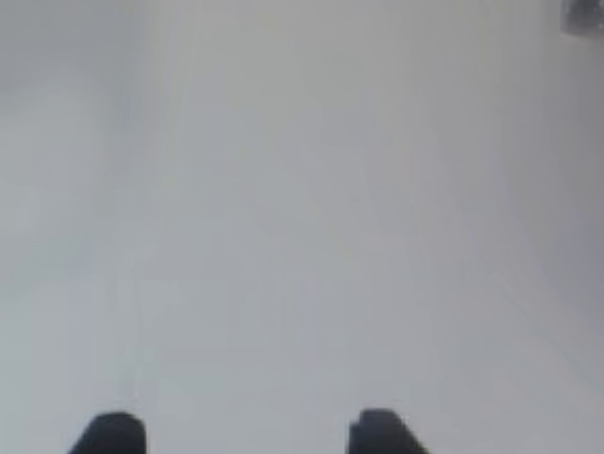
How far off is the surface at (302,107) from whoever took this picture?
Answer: 13 inches
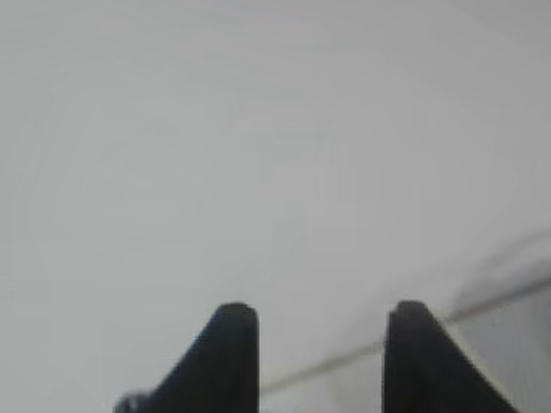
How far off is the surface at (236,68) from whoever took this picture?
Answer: 22 inches
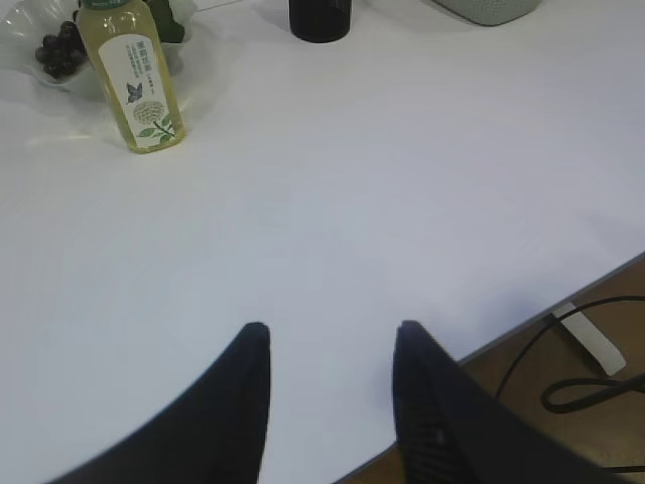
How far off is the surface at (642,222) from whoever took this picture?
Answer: 18 inches
